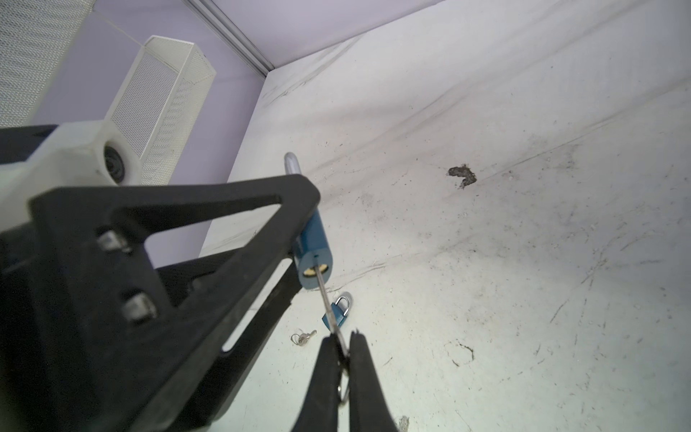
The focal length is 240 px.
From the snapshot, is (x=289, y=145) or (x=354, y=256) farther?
(x=289, y=145)

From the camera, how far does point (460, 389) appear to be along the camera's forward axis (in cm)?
21.4

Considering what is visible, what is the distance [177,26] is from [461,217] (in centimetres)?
66.9

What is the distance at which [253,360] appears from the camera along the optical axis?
0.10 meters

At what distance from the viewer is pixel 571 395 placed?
0.581 ft

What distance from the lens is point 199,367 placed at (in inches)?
2.33

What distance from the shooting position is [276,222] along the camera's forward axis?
3.32 inches

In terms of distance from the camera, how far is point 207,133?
58.6 centimetres

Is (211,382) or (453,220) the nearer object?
(211,382)

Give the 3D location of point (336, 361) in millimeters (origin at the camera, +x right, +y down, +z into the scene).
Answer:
(-2, 46, 78)

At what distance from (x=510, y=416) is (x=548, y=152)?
0.22 m

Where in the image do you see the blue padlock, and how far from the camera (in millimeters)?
(312, 240), 94 millimeters

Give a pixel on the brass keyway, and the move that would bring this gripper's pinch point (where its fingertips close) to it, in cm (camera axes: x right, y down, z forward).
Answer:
(314,270), offset (-1.0, -2.6, 0.7)

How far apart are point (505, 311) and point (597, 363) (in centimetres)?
5.9

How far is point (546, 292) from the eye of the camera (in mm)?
202

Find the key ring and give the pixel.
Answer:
(344, 391)

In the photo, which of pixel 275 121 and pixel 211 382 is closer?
pixel 211 382

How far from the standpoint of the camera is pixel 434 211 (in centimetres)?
27.7

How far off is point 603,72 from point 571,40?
0.05 m

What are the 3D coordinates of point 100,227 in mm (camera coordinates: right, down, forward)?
(-65, 5, 65)
